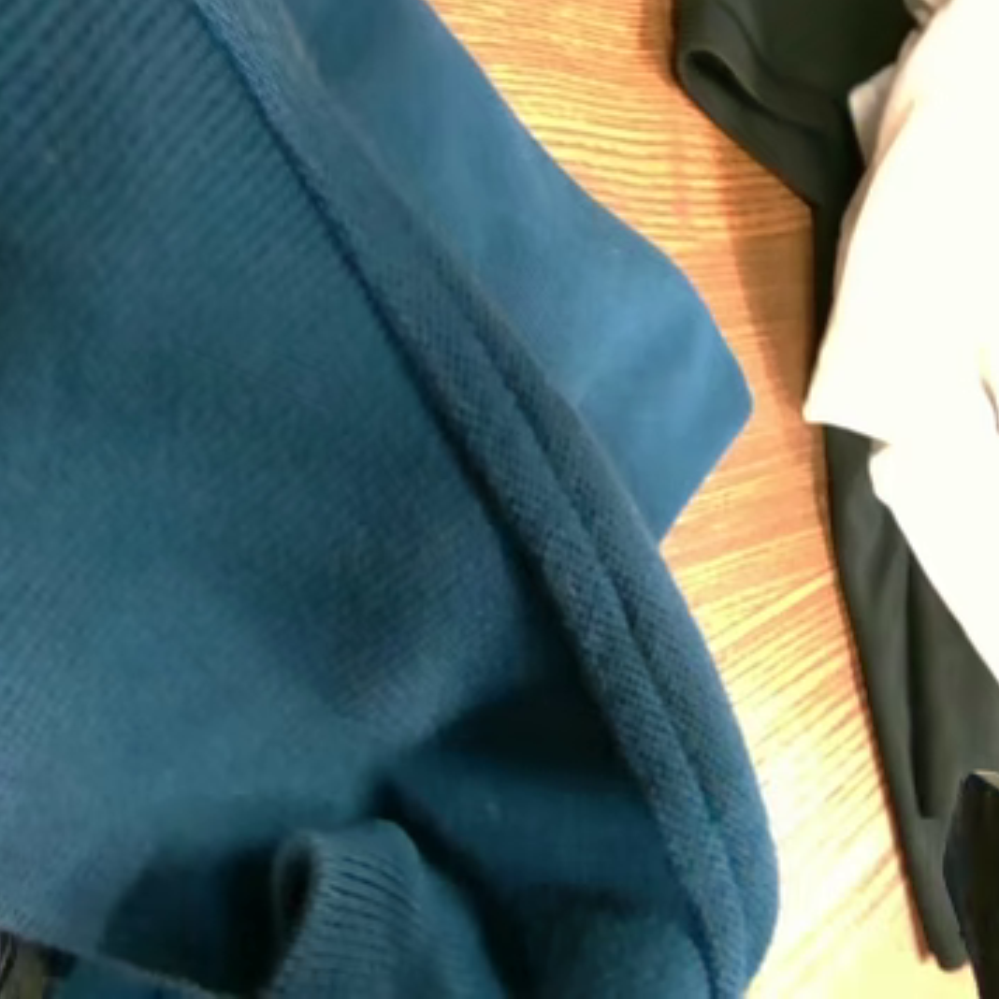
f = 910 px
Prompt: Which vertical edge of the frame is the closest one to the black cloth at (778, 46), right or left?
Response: right

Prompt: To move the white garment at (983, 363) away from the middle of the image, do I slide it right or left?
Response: right

